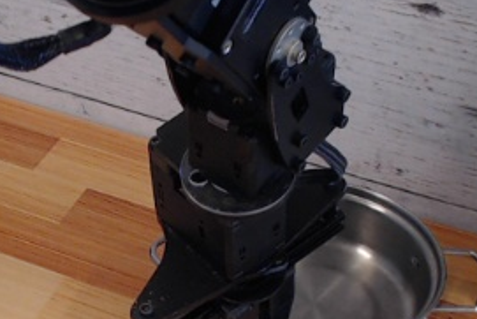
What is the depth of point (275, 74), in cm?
30.8
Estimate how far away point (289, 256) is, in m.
0.422
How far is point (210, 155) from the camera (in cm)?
36.0
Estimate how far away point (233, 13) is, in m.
0.286
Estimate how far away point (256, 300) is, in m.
0.444
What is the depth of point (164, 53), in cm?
33.7
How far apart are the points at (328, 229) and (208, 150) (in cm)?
10.0
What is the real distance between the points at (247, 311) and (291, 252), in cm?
3.0
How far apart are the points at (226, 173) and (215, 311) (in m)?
0.070
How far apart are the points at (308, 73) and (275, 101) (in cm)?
1.7
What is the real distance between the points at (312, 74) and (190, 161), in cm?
6.0
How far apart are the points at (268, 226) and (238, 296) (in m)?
0.038
